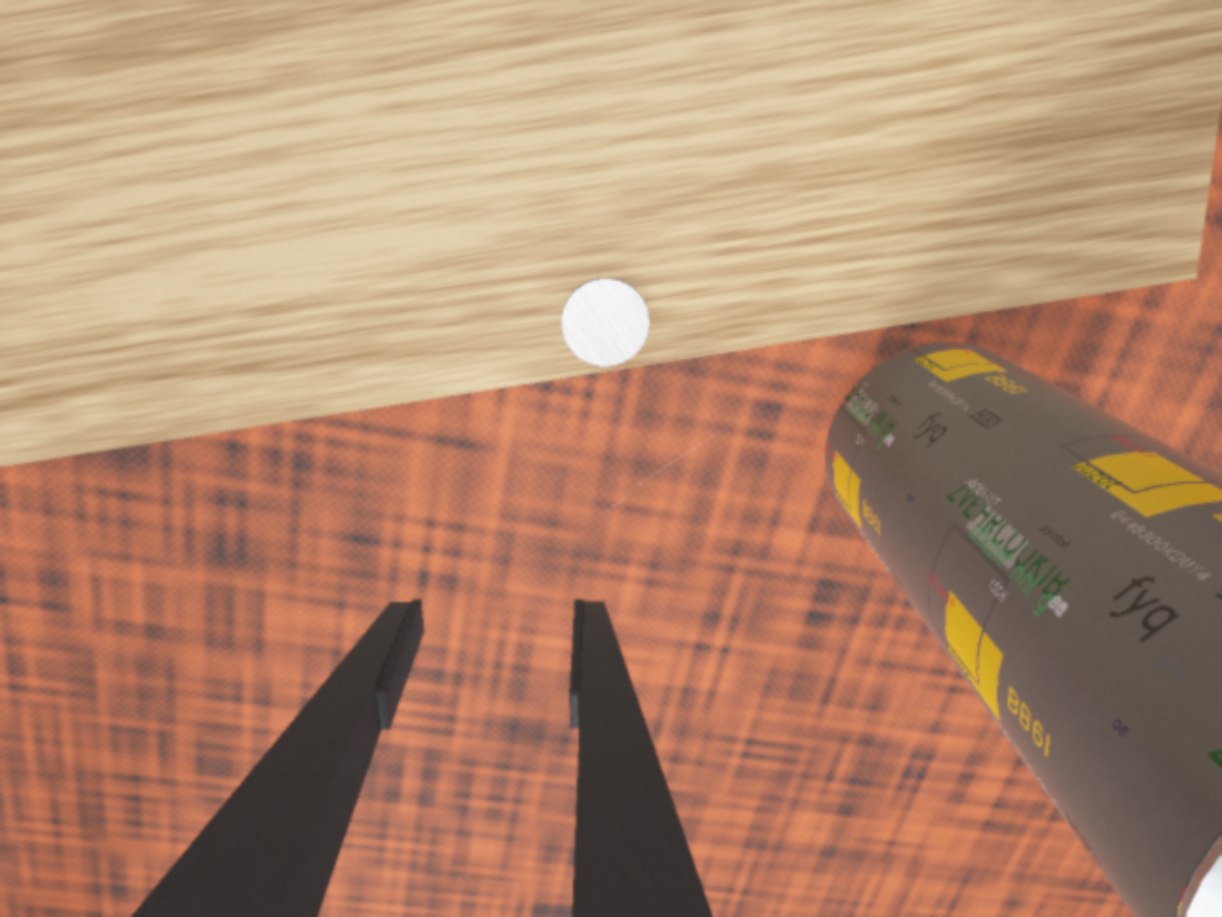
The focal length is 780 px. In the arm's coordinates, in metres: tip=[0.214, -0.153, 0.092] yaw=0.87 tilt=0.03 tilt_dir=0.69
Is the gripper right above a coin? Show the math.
Coin: pixel (606, 321)
Going straight down, the gripper lands at: (525, 440)
Offset right in the image ≈ 0.020 m
Offset up in the image ≈ 0.030 m
Image right, in the arm's axes = (cos(yaw), sin(yaw)) = (cos(0.87), sin(0.87)) = (0.645, 0.764)
Image up, in the arm's axes = (-sin(yaw), cos(yaw)) = (-0.764, 0.645)
Move = offset right * image right + offset up * image up = 0.020 * (0.645, 0.764) + 0.030 * (-0.764, 0.645) = (-0.010, 0.035) m
New position = tip + move = (0.214, -0.153) + (-0.010, 0.035) = (0.204, -0.118) m
Distance to move = sqrt((-0.010)^2 + 0.035^2) = 0.036 m
Lined up (within 0.02 m)? 0.036 >= 0.02, so no
